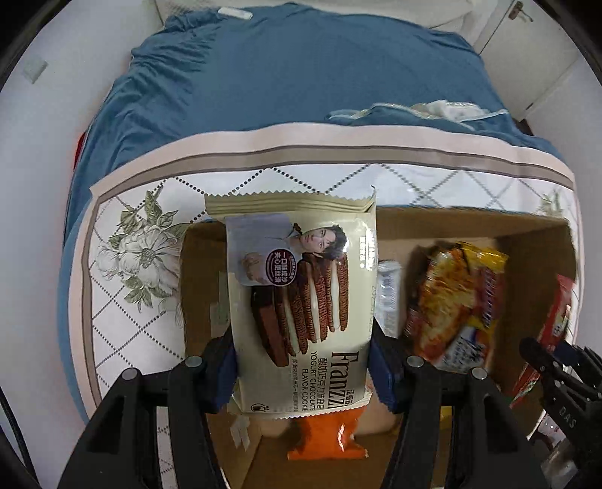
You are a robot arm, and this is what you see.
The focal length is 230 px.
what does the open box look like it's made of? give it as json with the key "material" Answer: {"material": "cardboard"}
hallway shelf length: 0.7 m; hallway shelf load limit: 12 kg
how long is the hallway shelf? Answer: 0.7 m
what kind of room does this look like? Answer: a bedroom
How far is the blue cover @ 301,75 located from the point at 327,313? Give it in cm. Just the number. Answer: 58.8
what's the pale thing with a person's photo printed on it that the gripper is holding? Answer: it's a packet of franzzi cookies.
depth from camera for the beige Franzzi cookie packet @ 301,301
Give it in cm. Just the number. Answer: 9.2
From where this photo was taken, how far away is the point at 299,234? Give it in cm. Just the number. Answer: 9.1
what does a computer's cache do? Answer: it keeps recently or often used data close by so it can be fetched faster.
